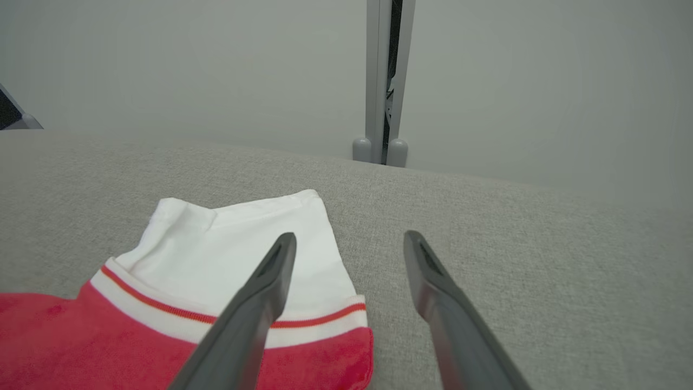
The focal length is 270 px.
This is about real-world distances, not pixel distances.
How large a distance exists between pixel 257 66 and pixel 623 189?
676 millimetres

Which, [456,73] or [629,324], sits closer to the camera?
[629,324]

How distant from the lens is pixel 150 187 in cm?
24.1

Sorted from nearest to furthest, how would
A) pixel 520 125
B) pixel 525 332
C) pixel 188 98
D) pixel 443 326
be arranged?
1. pixel 443 326
2. pixel 525 332
3. pixel 520 125
4. pixel 188 98

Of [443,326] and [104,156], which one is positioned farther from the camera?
[104,156]

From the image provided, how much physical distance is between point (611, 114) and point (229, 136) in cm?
69.1

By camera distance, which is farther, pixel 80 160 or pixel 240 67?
pixel 240 67

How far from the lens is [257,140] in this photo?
58.5 cm

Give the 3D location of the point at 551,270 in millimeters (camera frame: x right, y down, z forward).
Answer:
(129, 34, 164)

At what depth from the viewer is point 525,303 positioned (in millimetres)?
148

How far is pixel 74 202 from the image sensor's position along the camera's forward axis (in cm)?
22.8

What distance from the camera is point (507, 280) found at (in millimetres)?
159

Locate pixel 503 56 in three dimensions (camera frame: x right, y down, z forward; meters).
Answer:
(0.226, -0.228, 0.375)

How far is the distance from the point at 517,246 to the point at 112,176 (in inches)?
14.38

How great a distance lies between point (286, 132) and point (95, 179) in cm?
35.1

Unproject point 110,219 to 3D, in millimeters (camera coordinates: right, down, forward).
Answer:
(-188, 3, 208)

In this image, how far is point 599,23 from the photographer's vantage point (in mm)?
316

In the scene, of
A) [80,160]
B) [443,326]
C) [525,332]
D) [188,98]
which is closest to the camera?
[443,326]

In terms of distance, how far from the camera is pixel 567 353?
0.128 meters

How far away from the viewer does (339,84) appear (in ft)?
1.518

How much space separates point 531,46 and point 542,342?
0.403m

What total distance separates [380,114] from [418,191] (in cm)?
30.1

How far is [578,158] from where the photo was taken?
436mm
